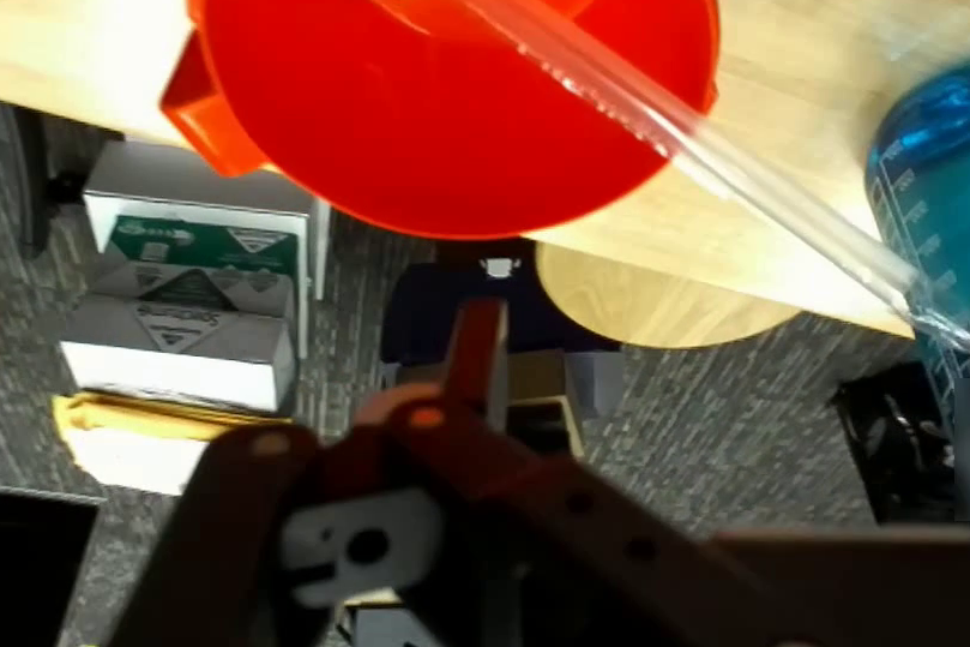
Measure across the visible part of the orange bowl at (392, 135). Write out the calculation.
True span ≈ 13.6 cm
Edge pixels: (196, 25), (718, 25)
Span in pixels = 718 − 196 = 522 px
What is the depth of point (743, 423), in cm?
223.0
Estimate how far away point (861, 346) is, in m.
1.991
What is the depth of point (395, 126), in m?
0.298
